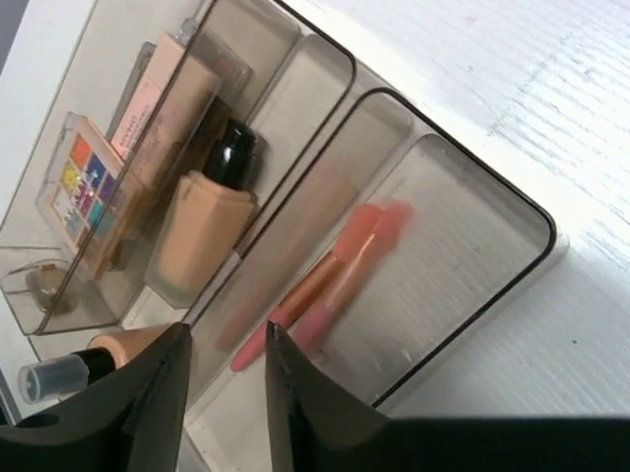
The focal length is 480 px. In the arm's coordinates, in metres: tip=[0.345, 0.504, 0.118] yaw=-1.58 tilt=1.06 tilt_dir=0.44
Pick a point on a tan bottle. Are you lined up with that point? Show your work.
Tan bottle: at (211, 210)
Where the gripper would land if lowered vertically: (360, 320)
Gap right in the picture ≈ -0.065 m
Gap up in the picture ≈ 0.053 m
Picture right, in the arm's axes = (cos(yaw), sin(yaw)) = (cos(-1.58), sin(-1.58)) = (-0.009, -1.000)
Picture up, in the arm's axes = (-sin(yaw), cos(yaw)) = (1.000, -0.009)
Move = gap right · picture right + gap up · picture up = -0.065 · (-0.009, -1.000) + 0.053 · (1.000, -0.009) = (0.054, 0.065) m
Goal = tip + move = (0.345, 0.504) + (0.054, 0.065) = (0.399, 0.569) m
Distance to move = √(0.054² + 0.065²) = 0.085 m
Lined up (within 0.02 m)? 0.085 ≥ 0.02, so no
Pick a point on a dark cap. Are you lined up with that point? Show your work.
Dark cap: at (229, 161)
Where the gripper would land if lowered vertically: (360, 320)
Gap right in the picture ≈ -0.058 m
Gap up in the picture ≈ 0.077 m
Picture right, in the arm's axes = (cos(yaw), sin(yaw)) = (cos(-1.58), sin(-1.58)) = (-0.009, -1.000)
Picture up, in the arm's axes = (-sin(yaw), cos(yaw)) = (1.000, -0.009)
Move = gap right · picture right + gap up · picture up = -0.058 · (-0.009, -1.000) + 0.077 · (1.000, -0.009) = (0.078, 0.057) m
Goal = tip + move = (0.345, 0.504) + (0.078, 0.057) = (0.423, 0.561) m
Distance to move = √(0.078² + 0.057²) = 0.097 m
Lined up (within 0.02 m)? 0.097 ≥ 0.02, so no
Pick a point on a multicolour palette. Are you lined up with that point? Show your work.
Multicolour palette: at (82, 200)
Where the gripper would land if lowered vertically: (360, 320)
Gap right in the picture ≈ -0.150 m
Gap up in the picture ≈ 0.065 m
Picture right, in the arm's axes = (cos(yaw), sin(yaw)) = (cos(-1.58), sin(-1.58)) = (-0.009, -1.000)
Picture up, in the arm's axes = (-sin(yaw), cos(yaw)) = (1.000, -0.009)
Move = gap right · picture right + gap up · picture up = -0.150 · (-0.009, -1.000) + 0.065 · (1.000, -0.009) = (0.066, 0.149) m
Goal = tip + move = (0.345, 0.504) + (0.066, 0.149) = (0.411, 0.653) m
Distance to move = √(0.066² + 0.149²) = 0.163 m
Lined up (within 0.02 m)? 0.163 ≥ 0.02, so no
